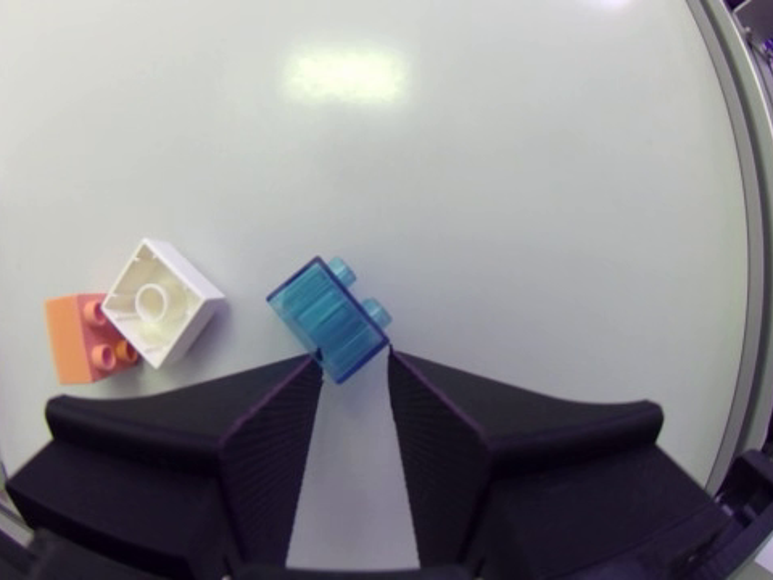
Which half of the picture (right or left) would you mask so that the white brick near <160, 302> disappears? left
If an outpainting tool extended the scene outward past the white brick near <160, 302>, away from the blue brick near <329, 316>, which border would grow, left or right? left
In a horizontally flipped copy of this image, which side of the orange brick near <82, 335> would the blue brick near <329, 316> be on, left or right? left
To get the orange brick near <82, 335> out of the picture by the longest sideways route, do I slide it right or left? right
